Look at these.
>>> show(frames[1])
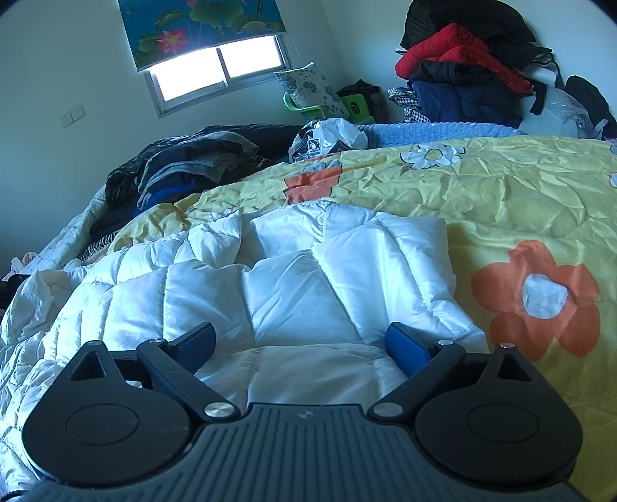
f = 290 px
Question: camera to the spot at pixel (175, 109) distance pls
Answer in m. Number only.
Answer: 1.64

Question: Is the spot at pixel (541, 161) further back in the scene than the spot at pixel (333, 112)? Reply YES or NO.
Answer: NO.

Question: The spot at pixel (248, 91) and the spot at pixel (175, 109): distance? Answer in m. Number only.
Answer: 0.57

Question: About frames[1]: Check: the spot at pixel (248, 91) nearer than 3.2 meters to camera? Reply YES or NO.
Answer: YES.

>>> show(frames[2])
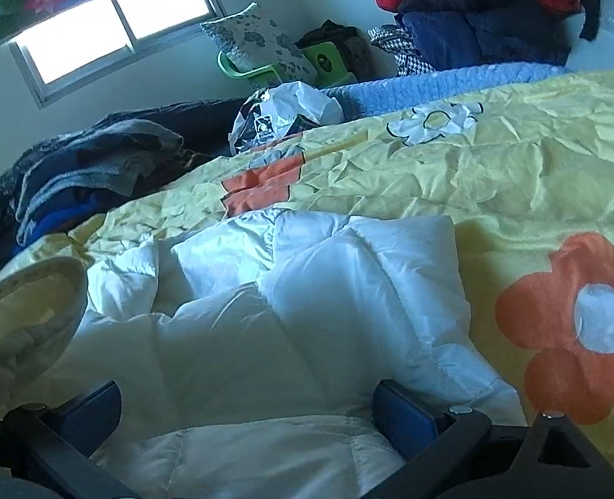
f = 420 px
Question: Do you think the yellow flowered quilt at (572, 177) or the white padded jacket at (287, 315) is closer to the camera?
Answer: white padded jacket

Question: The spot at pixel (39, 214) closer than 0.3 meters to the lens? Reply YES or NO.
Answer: NO.

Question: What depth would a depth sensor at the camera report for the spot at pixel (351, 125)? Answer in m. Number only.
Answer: 0.48

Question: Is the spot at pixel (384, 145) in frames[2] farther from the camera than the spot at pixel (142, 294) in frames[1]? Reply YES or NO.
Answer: YES.

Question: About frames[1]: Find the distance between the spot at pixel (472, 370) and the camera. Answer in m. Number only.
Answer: 0.08

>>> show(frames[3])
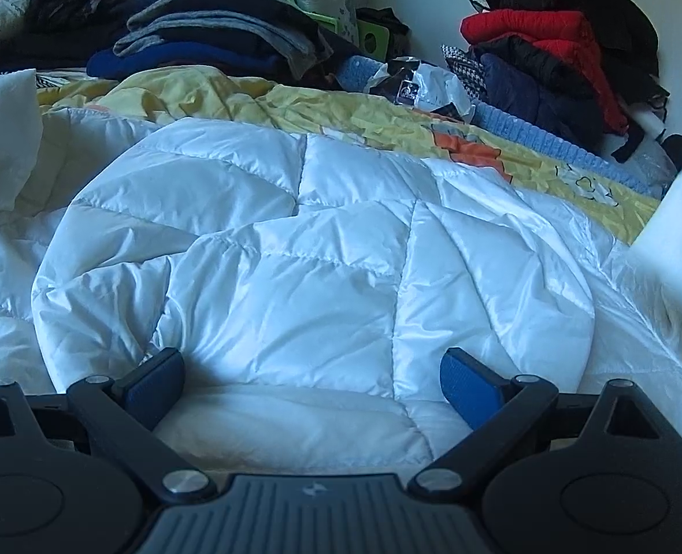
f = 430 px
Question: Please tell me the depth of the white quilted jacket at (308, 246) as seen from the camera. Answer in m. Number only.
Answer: 0.18

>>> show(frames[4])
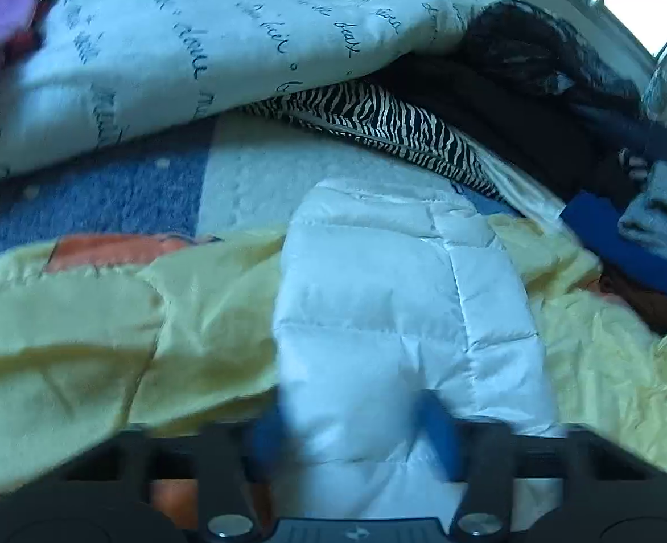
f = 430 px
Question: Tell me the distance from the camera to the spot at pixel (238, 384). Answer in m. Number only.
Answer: 0.14

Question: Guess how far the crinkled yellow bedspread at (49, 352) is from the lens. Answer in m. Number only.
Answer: 0.11

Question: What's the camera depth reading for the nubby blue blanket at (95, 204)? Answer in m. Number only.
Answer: 0.20

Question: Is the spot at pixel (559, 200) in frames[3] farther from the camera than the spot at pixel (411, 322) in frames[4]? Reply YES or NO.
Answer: YES.

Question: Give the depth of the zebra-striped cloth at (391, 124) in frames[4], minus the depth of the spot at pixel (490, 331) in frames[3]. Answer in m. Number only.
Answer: 0.19

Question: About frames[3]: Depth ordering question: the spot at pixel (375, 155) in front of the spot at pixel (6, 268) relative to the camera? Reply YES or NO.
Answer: NO.

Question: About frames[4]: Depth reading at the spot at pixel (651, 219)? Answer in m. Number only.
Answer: 0.31

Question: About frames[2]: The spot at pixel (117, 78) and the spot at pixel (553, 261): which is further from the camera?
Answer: spot at pixel (117, 78)

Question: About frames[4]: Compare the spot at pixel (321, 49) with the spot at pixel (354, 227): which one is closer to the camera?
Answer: spot at pixel (354, 227)

